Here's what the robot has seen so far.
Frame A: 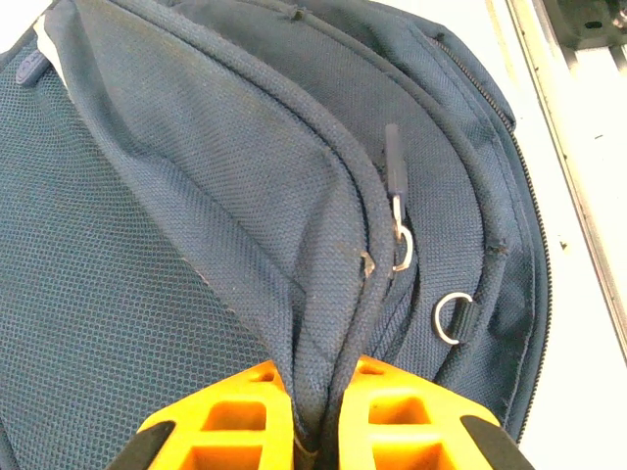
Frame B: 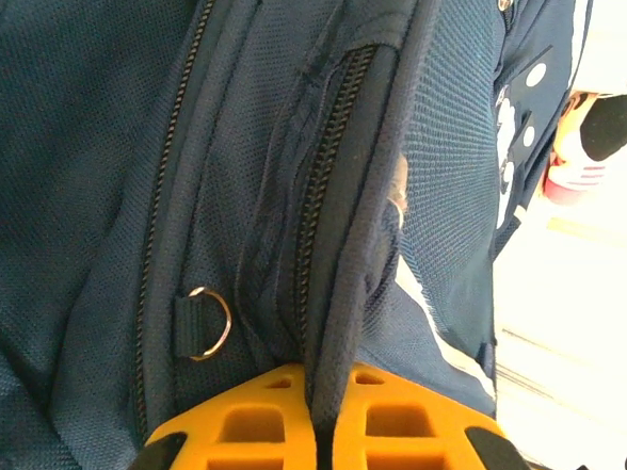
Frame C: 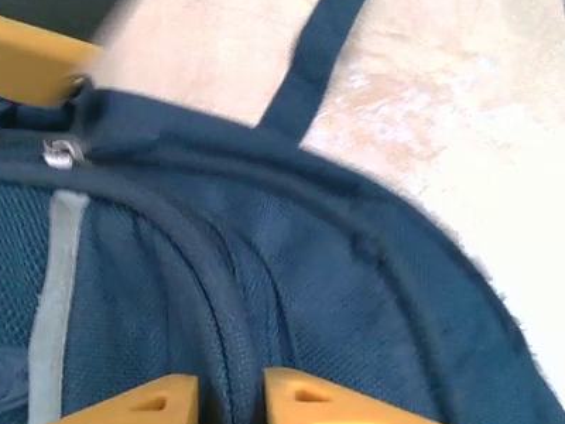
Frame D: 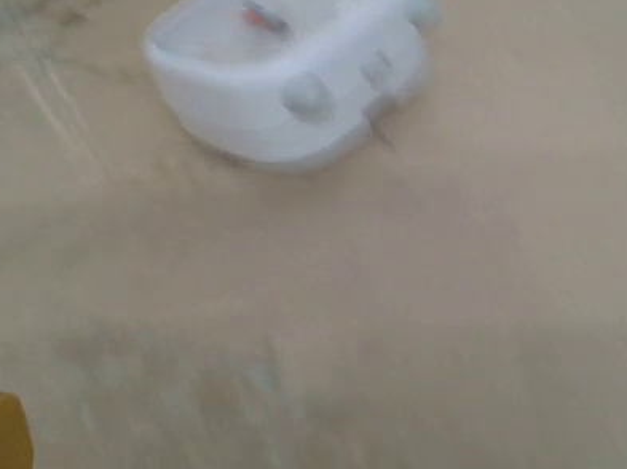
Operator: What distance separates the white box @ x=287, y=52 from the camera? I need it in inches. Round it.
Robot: 8 inches.
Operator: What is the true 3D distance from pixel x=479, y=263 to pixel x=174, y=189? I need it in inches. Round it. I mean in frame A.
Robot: 3 inches.
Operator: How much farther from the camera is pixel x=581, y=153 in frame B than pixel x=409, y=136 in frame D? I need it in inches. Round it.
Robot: 12 inches.
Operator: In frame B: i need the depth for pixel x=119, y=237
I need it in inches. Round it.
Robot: 3 inches.
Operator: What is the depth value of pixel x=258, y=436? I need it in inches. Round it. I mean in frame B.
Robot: 3 inches.
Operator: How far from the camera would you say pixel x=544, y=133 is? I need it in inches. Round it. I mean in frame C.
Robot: 10 inches.
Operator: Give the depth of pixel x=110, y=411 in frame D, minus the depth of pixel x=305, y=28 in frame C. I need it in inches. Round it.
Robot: -4 inches.
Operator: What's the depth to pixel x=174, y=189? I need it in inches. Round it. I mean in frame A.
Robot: 4 inches.
